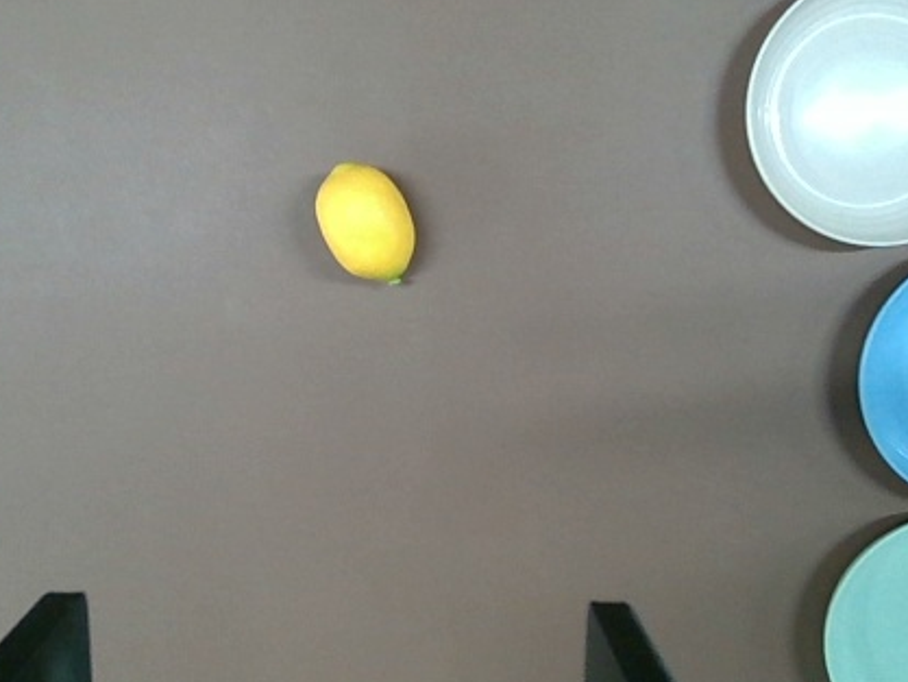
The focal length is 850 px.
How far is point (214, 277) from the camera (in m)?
0.642
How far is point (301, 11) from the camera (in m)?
0.621
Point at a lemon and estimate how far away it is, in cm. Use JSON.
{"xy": [364, 214], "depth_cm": 57.6}
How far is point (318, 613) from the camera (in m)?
0.666
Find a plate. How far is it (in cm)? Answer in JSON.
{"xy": [887, 83], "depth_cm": 60.9}
